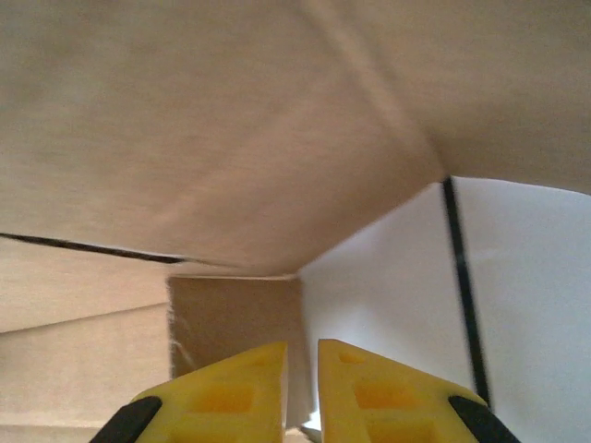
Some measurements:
How far off is the spot at pixel <376, 389> from whoever took this picture, in cm? -> 7.0
How far off is the spot at pixel <542, 377> from whoever took this picture, in cm? -> 9.1
Determine the distance from the spot at pixel <458, 263> to the spot at pixel <376, 207>. Use cm. -> 2.9
How far is the spot at pixel <542, 377> from the spot at pixel <228, 280>, in cm? -> 9.1
Range to the spot at pixel <228, 280>, in cm? -> 12.0
Does the spot at pixel <258, 280> lie farther from the camera than the spot at pixel <458, 263>? -> Yep.
Between the spot at pixel <310, 314> and the spot at pixel <376, 389>, what's the distance, in cm? -> 5.5
Report the depth value at the spot at pixel <376, 207>. Use cm. -> 10.3
